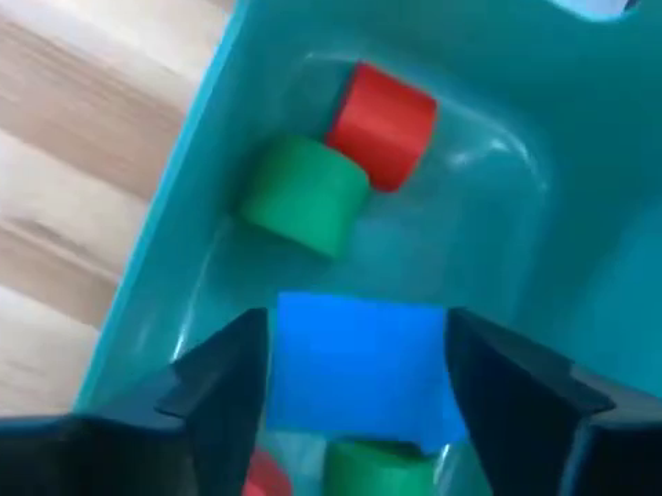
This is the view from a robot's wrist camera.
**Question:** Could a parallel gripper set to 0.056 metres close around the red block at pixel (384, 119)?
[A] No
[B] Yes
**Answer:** [B] Yes

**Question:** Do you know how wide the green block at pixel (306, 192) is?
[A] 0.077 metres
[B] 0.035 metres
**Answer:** [B] 0.035 metres

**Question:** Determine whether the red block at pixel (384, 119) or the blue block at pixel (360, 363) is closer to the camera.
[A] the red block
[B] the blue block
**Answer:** [B] the blue block

